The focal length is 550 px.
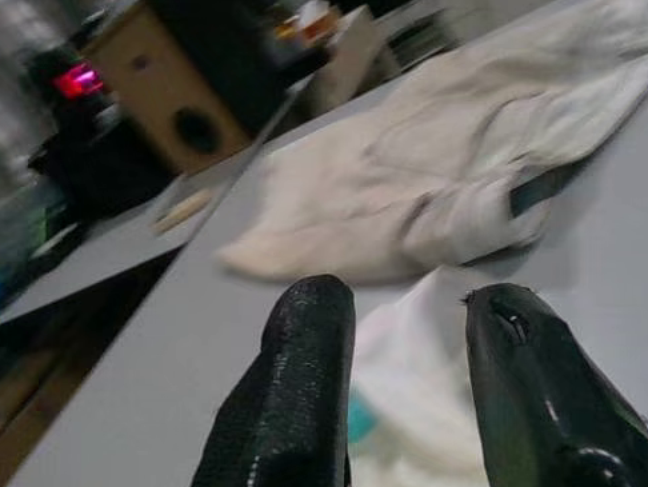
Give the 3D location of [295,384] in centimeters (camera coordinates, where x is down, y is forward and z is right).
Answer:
(1.8, 6.8, -0.4)

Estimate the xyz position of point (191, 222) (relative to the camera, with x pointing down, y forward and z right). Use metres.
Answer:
(-0.036, 0.955, -0.230)

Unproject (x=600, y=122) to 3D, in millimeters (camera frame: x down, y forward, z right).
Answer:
(-107, 458, 243)

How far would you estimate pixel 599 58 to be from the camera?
0.523 metres

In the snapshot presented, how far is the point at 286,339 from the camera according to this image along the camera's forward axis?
0.249ft

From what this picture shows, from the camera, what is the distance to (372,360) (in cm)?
28.9

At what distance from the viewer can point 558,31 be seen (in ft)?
1.868

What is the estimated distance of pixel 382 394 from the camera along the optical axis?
0.880 ft

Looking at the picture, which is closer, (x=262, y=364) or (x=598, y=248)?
(x=262, y=364)

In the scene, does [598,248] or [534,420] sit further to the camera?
[598,248]

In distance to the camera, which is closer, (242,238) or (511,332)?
(511,332)

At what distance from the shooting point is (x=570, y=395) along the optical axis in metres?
0.063

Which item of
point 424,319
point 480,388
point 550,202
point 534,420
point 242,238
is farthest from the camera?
point 242,238

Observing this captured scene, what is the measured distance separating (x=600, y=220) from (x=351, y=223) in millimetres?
244

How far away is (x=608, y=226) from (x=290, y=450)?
1.229 ft

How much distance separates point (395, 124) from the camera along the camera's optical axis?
0.648 meters

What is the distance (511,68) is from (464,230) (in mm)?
295

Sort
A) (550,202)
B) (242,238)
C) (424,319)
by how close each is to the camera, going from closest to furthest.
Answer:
(424,319) → (550,202) → (242,238)

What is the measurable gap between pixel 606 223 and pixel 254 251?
0.405 meters

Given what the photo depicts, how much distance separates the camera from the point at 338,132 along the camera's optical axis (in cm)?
72.5

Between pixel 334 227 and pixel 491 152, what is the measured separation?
176 millimetres

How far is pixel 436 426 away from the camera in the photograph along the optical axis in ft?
0.797

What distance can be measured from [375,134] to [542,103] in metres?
0.202
